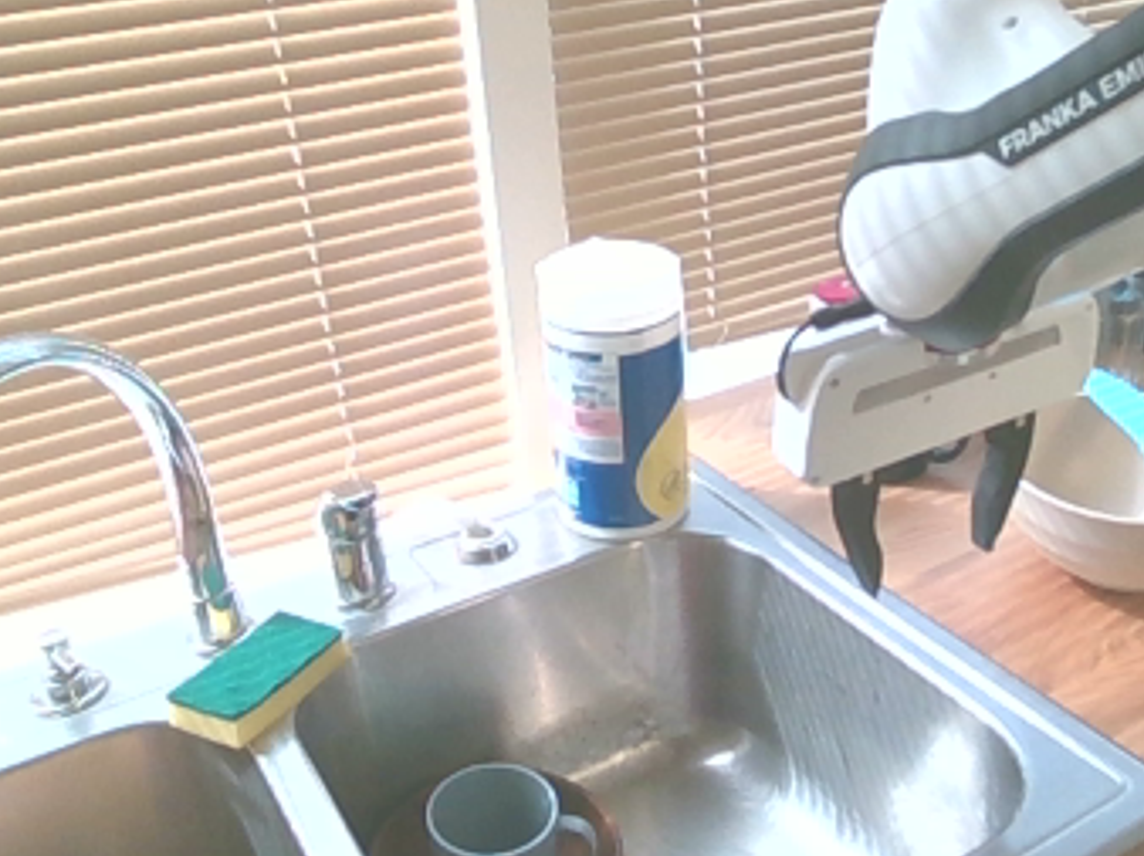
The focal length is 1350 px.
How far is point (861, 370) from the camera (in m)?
0.692
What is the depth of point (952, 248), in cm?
52.7
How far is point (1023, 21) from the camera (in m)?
0.609
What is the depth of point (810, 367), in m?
0.688
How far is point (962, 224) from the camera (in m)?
0.522
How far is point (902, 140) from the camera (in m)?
0.547
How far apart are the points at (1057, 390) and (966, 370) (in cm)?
7.3
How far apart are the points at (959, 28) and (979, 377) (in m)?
0.205
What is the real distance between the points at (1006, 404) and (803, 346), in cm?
14.2
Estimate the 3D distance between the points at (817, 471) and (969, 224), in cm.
22.1
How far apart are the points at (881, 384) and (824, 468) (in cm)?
5.4
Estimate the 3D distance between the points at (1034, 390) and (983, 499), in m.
0.082
